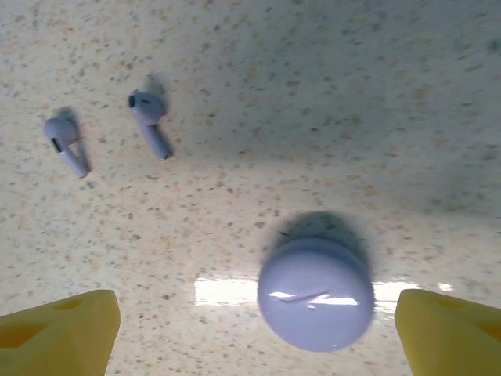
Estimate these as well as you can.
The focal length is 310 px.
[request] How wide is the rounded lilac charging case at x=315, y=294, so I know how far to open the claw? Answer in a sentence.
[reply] The span of the rounded lilac charging case at x=315, y=294 from edge to edge is 0.047 m.
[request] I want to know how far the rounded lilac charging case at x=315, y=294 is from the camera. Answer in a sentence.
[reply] The camera sees the rounded lilac charging case at x=315, y=294 at a depth of 0.124 m.
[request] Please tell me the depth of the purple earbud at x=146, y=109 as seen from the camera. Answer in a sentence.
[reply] The distance between the lens and the purple earbud at x=146, y=109 is 0.135 m.
